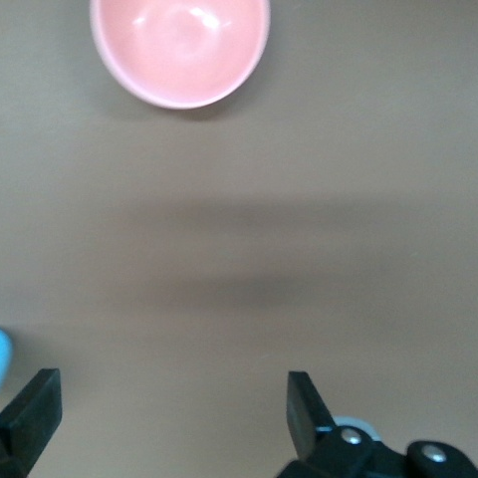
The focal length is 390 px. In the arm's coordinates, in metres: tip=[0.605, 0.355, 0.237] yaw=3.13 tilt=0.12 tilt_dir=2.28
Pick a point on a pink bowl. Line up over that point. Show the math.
Pink bowl: pixel (179, 54)
Where the gripper would land: (172, 250)
Offset right in the image ≈ 0.010 m
Offset up in the image ≈ 0.185 m
Image right, in the arm's axes = (cos(yaw), sin(yaw)) = (cos(3.13), sin(3.13)) = (-1.000, 0.012)
Image up, in the arm's axes = (-sin(yaw), cos(yaw)) = (-0.012, -1.000)
Move = offset right × image right + offset up × image up = 0.010 × (-1.000, 0.012) + 0.185 × (-0.012, -1.000) = (-0.012, -0.185) m
Goal = tip + move = (0.605, 0.355) + (-0.012, -0.185) = (0.593, 0.170) m
Distance to move = √((-0.012)² + (-0.185)²) = 0.185 m
Lined up before the move (within 0.02 m)? 0.185 ≥ 0.02, so no
